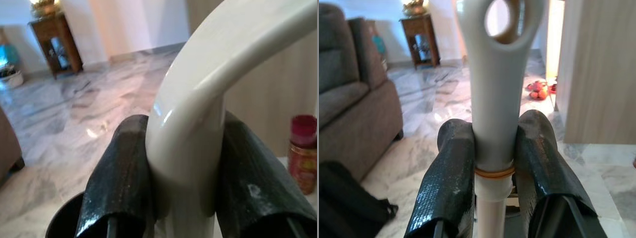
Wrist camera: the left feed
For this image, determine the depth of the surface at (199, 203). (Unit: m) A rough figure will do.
0.07 m.
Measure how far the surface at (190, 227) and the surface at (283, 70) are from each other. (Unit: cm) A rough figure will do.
97 cm.
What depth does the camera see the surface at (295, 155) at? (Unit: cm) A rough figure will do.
88 cm.
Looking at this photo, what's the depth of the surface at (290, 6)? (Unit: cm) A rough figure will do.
9 cm.
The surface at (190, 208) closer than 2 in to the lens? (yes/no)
No.
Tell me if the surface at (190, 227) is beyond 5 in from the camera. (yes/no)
No.
